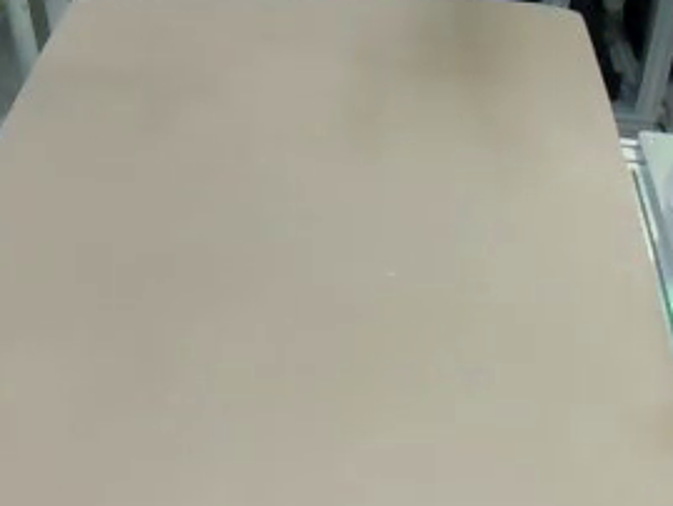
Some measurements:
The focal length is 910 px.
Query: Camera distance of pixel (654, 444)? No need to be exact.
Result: 604 millimetres
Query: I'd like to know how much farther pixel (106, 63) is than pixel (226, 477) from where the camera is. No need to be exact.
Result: 361 millimetres
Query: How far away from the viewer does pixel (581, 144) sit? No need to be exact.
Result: 857 millimetres
